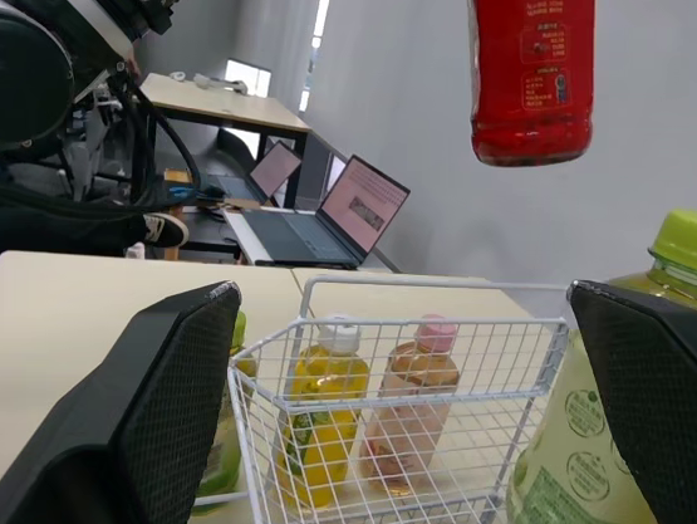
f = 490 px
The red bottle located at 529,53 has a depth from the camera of 14.7 cm.
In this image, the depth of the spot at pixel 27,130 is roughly 23.3 cm.
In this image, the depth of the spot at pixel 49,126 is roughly 23.8 cm.
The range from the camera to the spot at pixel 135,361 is 6.6 cm.
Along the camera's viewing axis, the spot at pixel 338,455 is 36.0 cm out.
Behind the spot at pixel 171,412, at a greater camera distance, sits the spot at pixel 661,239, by 9.5 cm.
